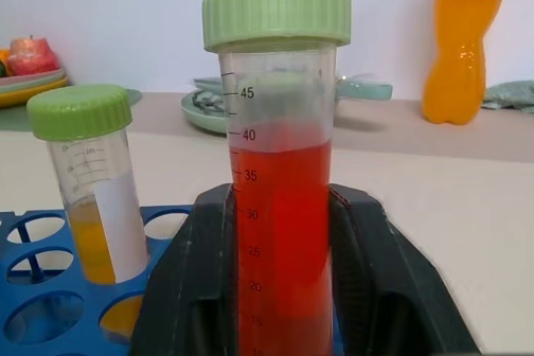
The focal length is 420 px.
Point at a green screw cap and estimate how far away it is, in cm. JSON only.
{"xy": [74, 112], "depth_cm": 12.8}
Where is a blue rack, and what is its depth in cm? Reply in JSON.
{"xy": [53, 342], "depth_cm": 12.5}
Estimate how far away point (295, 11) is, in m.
0.079
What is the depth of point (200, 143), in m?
0.432
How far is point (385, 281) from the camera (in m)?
0.068
